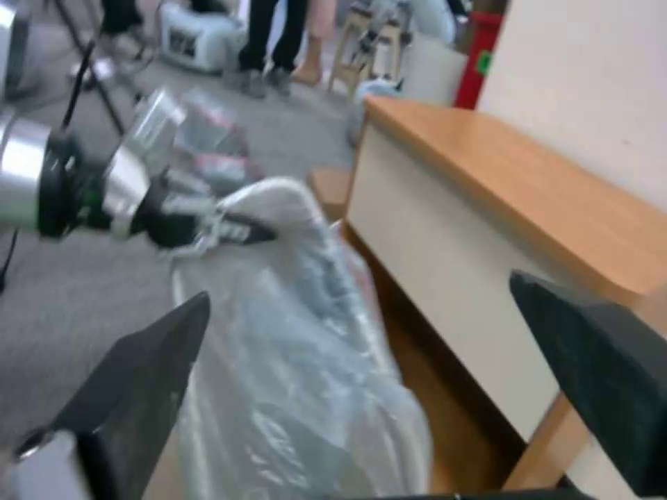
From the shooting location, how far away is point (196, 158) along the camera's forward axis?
41.81 inches

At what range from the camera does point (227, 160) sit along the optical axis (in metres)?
1.09

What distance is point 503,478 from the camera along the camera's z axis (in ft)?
1.90
